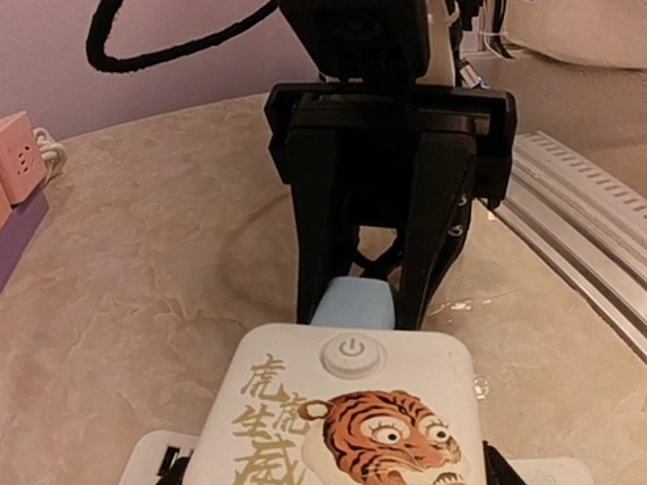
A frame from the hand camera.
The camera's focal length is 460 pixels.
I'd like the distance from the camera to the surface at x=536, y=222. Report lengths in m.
~0.293 m

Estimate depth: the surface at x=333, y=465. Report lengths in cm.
~7.5 cm

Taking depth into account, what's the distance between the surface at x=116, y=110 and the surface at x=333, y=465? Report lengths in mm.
~640 mm

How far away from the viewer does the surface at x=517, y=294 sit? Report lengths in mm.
~238 mm

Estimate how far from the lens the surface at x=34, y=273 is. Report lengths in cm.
~28.7 cm

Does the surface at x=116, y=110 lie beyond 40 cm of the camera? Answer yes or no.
Yes

